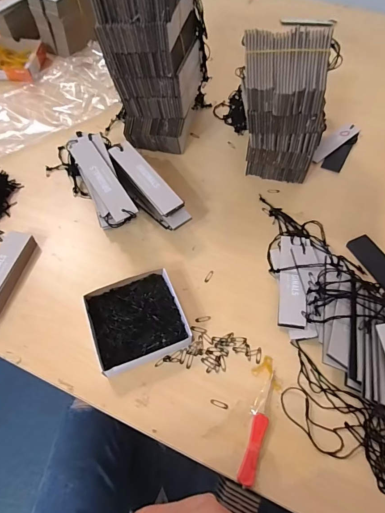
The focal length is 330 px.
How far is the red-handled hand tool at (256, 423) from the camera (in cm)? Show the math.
Opposite edges: (267, 357), (246, 488)
True size across the view ≈ 13.8 cm
Size in the image = √((267 − 246)² + (488 − 357)²) = 133 px
Distance = focal length × true size / size in the image = 330 × 13.8 / 133 = 34.2 cm
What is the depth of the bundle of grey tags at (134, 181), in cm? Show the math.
Opposite edges: (81, 132), (168, 229)
True size across the view ≈ 17.1 cm
Size in the image = √((168 − 81)² + (229 − 132)²) = 130 px
Distance = focal length × true size / size in the image = 330 × 17.1 / 130 = 43.4 cm
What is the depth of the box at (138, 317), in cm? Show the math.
Opposite edges: (92, 338), (181, 307)
True size across the view ≈ 11.3 cm
Size in the image = √((181 − 92)² + (338 − 307)²) = 94 px
Distance = focal length × true size / size in the image = 330 × 11.3 / 94 = 39.7 cm
